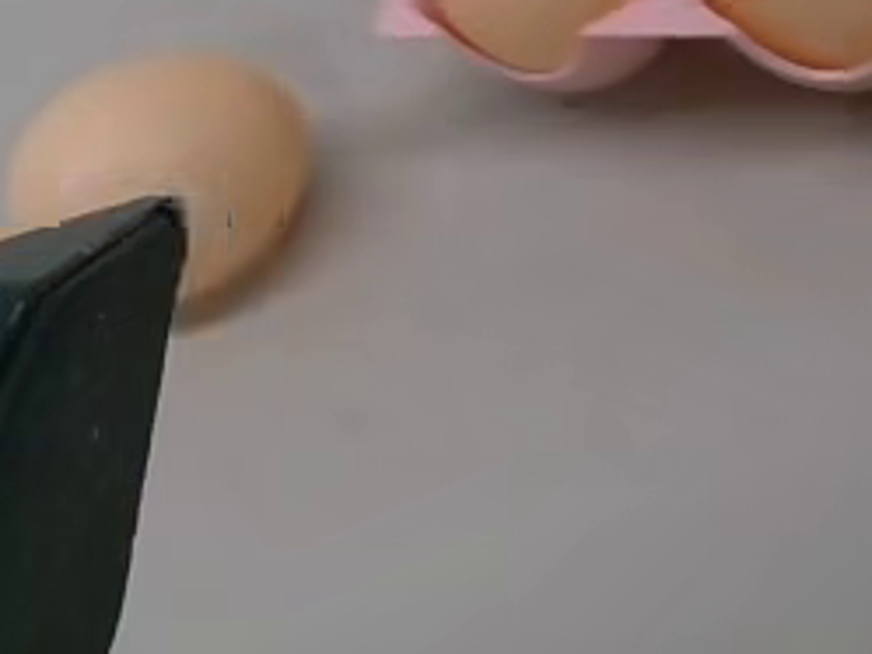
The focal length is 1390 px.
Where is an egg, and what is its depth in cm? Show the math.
Position in the image: (159, 162)
Edge pixels: (32, 117), (299, 222)
Size in pixels = sqrt((299 - 32)^2 + (222 - 117)^2) = 287 px
Physical size: about 4.3 cm
Distance = focal length * physical size / size in pixels = 1390 * 4.3 / 287 = 20.8 cm
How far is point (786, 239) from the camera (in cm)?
19.4
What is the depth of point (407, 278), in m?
0.208
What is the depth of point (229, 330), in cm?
21.1
